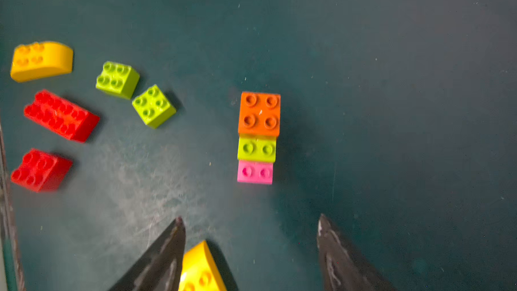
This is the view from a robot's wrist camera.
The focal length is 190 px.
Getting the fingertips onto the yellow brick at (40, 60) requires moving 26 cm to the left, 4 cm up and 18 cm forward.
Depth-wise, along the approach, the lime green brick at (119, 77) lies in front of the fingers by 17 cm.
Projected onto the approach axis, the distance from the fingertips to the orange square at (260, 105) comes to 8 cm.
Aligning the TCP with the orange square at (260, 105) requires a shift to the right.
